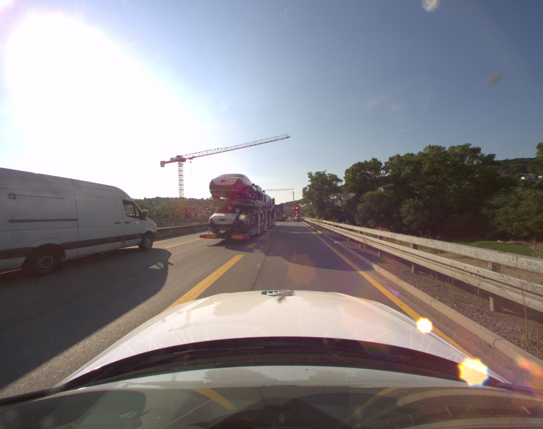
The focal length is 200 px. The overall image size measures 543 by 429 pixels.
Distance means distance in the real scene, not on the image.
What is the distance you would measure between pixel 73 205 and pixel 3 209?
1.44 metres

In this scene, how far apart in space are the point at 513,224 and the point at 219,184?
77078 mm

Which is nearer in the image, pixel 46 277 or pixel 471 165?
pixel 46 277

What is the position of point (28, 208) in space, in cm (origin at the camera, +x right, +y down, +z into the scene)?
(-577, -15, 493)

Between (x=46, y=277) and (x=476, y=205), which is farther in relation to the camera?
(x=476, y=205)

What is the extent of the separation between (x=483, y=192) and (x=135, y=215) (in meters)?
95.8

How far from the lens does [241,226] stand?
1012 centimetres

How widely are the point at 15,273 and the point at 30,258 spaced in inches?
14.6

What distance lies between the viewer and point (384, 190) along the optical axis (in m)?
78.3

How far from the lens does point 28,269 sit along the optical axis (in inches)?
195

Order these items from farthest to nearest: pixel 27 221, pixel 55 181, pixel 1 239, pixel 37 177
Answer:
pixel 55 181, pixel 37 177, pixel 27 221, pixel 1 239

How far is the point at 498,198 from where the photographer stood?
53322 millimetres

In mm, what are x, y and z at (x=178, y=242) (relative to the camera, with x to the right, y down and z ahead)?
(-5124, 1520, 11319)

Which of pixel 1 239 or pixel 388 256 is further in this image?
pixel 388 256

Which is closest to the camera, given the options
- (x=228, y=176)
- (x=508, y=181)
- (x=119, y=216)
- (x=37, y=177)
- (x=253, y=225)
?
(x=37, y=177)

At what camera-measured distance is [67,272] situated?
556 centimetres

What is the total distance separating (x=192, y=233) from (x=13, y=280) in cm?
1240

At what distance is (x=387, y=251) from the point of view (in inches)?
230

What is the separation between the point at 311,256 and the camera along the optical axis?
7.42 m

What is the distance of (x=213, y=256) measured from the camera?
288 inches

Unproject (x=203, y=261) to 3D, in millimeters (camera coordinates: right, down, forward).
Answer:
(-2199, 1499, 6602)

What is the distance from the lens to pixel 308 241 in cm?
1112

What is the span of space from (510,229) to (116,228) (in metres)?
79.8
